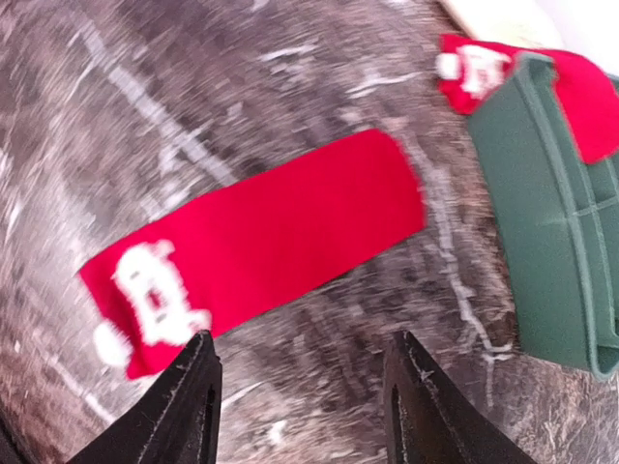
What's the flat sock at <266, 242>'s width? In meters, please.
0.078 meters or so.

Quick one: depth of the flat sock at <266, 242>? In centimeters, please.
That's 19.7 centimeters.

